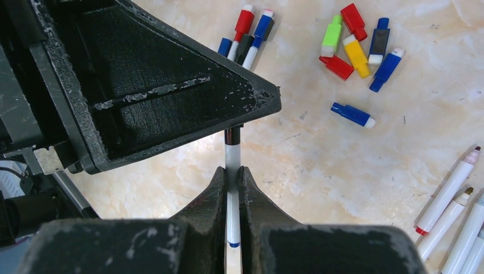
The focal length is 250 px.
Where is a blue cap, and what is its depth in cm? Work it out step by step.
Position in the image: (351, 113)
Endpoints: (332, 104), (367, 120)
Apparent size = √((367 − 332)² + (120 − 104)²) = 38 px
True size ≈ 3.4 cm
Distance = focal length × true size / apparent size = 250 × 3.4 / 38 = 22.4 cm
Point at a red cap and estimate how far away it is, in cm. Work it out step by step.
Position in the image: (338, 67)
Endpoints: (325, 57), (350, 75)
Apparent size = √((350 − 325)² + (75 − 57)²) = 31 px
True size ≈ 2.9 cm
Distance = focal length × true size / apparent size = 250 × 2.9 / 31 = 23.4 cm
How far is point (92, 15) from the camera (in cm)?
9.4
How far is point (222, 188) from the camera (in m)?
0.105
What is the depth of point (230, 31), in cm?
28.9
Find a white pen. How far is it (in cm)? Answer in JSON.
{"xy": [426, 224], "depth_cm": 21.0}
